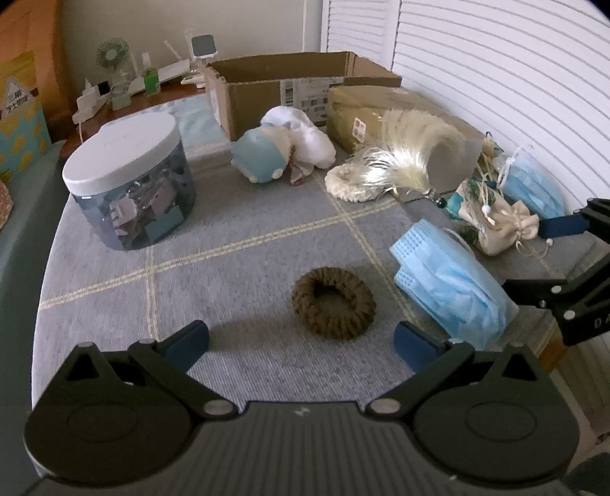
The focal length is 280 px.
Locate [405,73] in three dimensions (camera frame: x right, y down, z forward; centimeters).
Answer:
(21.7, -38.6, 48.2)

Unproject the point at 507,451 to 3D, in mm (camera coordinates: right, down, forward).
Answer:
(42, 40, 36)

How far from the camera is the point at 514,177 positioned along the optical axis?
0.214m

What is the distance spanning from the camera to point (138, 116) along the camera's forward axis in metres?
0.192

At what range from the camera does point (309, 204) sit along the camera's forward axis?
222 millimetres

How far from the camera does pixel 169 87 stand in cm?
64.6

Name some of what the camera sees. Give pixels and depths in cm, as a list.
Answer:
- open cardboard box (290,88): 25.9 cm
- cream tassel (397,164): 18.1 cm
- blue face mask (450,284): 14.1 cm
- plush doll (282,153): 21.6 cm
- white lid (124,150): 15.5 cm
- brown hair scrunchie (334,302): 16.1 cm

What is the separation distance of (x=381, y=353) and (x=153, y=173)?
0.589 ft

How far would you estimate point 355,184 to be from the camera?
21.6 centimetres

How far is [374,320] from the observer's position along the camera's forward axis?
15.8 cm

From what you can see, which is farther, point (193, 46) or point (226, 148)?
point (193, 46)

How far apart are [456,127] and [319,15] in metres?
0.901

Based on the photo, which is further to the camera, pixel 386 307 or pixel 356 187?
pixel 356 187

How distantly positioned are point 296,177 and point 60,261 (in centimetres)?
22.6

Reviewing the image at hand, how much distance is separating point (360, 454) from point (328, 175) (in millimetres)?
211

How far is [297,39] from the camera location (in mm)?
808

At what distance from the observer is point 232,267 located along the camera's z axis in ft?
0.597
